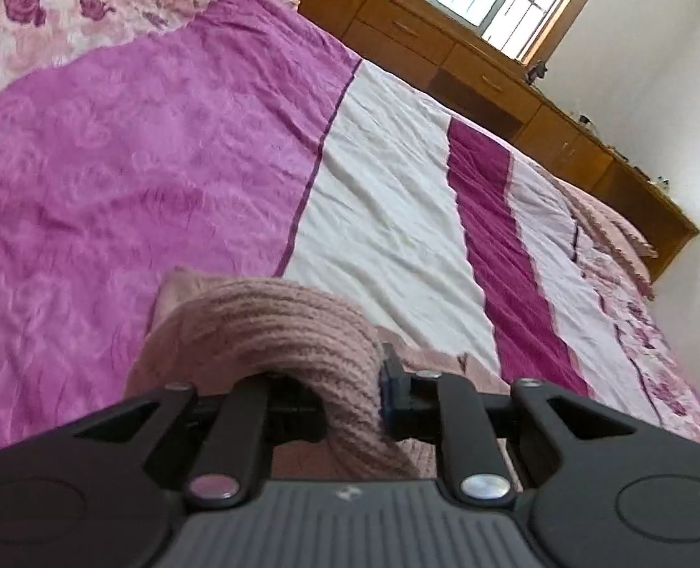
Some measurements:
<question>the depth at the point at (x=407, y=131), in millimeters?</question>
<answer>999 millimeters</answer>
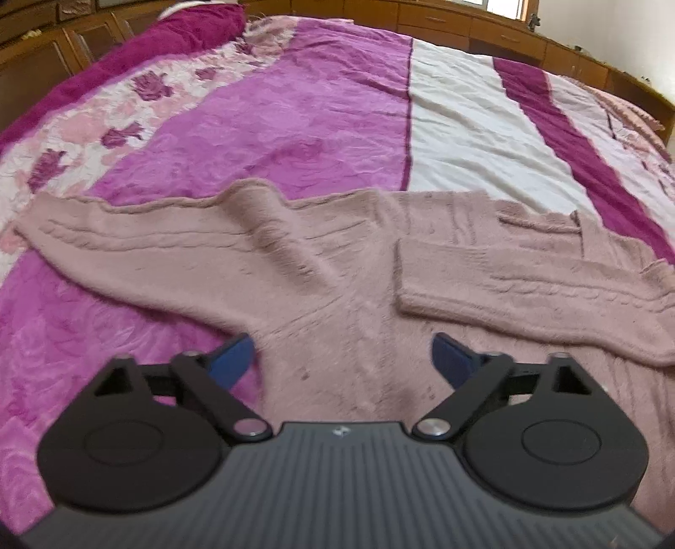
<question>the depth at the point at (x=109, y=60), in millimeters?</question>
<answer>489 millimeters</answer>
